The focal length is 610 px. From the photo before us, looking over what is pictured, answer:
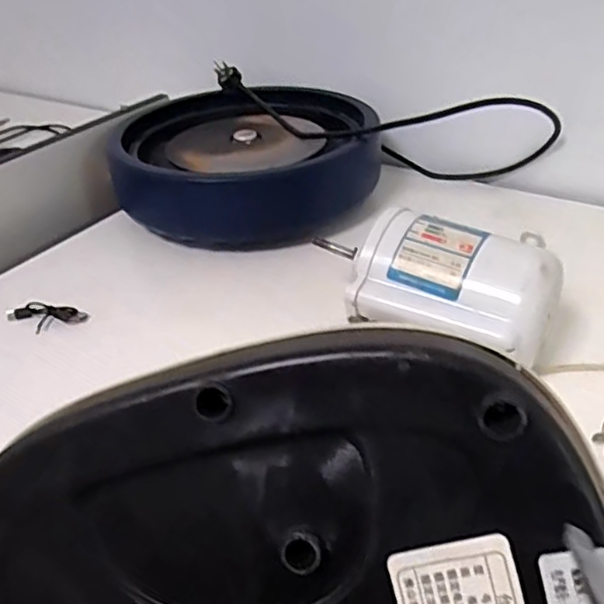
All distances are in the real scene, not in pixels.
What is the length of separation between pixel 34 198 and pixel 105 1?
107.5 cm

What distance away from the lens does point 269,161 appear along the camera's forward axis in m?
0.640

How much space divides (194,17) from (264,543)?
5.726ft

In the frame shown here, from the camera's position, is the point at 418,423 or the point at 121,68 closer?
the point at 418,423

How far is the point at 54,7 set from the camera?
144.6cm

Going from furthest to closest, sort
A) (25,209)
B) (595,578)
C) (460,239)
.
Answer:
(25,209) → (460,239) → (595,578)

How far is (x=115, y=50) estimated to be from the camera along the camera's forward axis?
5.229 feet

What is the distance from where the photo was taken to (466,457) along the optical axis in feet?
0.570

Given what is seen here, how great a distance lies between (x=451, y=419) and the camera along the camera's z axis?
173 millimetres

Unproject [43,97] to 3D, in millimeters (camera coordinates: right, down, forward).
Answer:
(-651, -516, 1533)

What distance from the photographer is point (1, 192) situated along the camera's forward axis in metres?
0.651

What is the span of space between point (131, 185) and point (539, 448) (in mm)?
560

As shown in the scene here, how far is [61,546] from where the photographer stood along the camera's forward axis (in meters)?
0.202

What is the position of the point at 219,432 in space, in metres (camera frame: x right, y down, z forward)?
(-0.025, 0.040, 0.186)

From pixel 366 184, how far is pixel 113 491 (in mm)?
528

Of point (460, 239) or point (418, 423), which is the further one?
point (460, 239)

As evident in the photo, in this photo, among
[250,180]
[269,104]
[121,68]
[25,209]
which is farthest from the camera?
[121,68]

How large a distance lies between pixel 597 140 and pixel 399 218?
318 millimetres

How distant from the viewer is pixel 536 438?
0.560 feet

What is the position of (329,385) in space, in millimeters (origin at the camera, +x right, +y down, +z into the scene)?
(8, 25, 181)

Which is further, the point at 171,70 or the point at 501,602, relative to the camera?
the point at 171,70

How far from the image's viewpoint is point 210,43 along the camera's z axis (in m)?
1.734

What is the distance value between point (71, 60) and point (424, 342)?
63.54 inches
